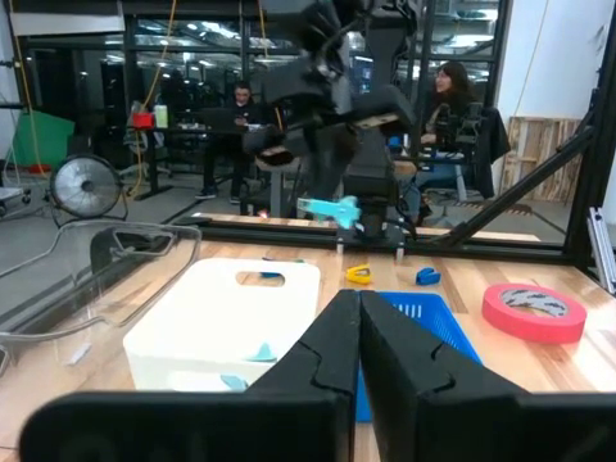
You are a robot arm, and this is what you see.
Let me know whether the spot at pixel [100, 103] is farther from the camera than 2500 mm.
Yep.
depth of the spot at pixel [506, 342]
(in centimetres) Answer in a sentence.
Relative to the camera, the spot at pixel [506, 342] sits at a depth of 48.4 cm.
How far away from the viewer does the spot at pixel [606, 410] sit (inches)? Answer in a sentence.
In camera coordinates, the spot at pixel [606, 410] has a depth of 1.3 in.
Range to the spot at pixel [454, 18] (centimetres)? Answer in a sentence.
The spot at pixel [454, 18] has a depth from the camera of 391.7 cm.
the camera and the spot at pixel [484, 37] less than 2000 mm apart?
Nope.
